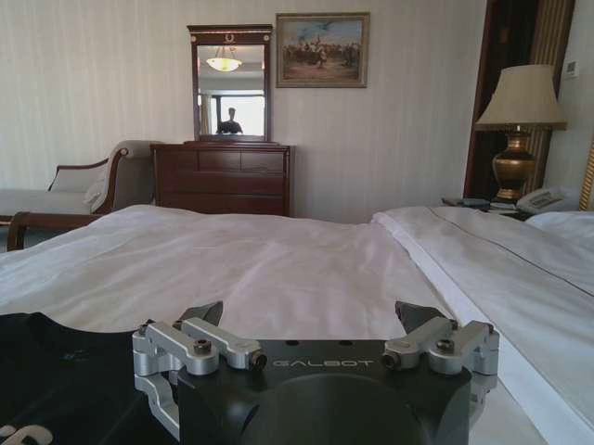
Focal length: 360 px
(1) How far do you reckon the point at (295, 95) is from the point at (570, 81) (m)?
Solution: 1.959 meters
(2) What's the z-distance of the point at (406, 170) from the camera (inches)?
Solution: 126.6 inches
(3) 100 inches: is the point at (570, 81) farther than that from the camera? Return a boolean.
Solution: false
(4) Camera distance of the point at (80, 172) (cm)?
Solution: 335.7 centimeters
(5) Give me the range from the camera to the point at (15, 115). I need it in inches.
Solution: 134.2 inches
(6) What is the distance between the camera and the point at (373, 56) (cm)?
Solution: 303.7 centimeters
